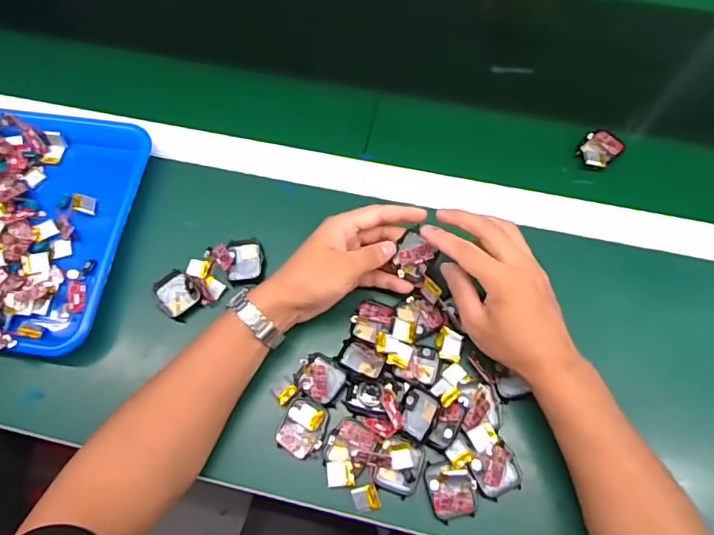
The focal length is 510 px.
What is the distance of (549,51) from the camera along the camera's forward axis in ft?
3.950

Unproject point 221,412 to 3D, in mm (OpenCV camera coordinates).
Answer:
(-111, 119, 416)

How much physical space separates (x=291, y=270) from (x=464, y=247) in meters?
0.143

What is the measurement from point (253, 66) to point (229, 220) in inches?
13.06

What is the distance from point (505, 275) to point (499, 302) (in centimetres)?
2.1

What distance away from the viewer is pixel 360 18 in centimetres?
85.4

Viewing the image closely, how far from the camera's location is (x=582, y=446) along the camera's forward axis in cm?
38.0

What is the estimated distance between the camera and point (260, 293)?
1.397ft

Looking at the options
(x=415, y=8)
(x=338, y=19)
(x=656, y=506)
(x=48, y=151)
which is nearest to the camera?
(x=656, y=506)

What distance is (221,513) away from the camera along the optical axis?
1069 millimetres

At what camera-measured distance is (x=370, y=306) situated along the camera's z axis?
0.471m

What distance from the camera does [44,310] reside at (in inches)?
19.08

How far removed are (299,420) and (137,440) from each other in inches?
5.08

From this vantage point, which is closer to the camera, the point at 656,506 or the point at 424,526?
the point at 656,506

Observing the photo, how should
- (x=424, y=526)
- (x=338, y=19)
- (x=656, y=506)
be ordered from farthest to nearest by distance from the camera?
(x=338, y=19) > (x=424, y=526) > (x=656, y=506)

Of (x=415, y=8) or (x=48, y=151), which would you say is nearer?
(x=48, y=151)

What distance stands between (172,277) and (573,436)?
37.8cm

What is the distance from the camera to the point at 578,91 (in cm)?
121.1

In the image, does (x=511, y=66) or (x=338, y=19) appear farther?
(x=511, y=66)

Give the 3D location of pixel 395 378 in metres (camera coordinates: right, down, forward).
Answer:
(0.034, 0.100, 0.454)

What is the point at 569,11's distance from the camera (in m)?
1.135

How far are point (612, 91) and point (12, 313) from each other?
4.009ft

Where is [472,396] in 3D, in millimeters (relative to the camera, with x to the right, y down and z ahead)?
(101, 112, 441)
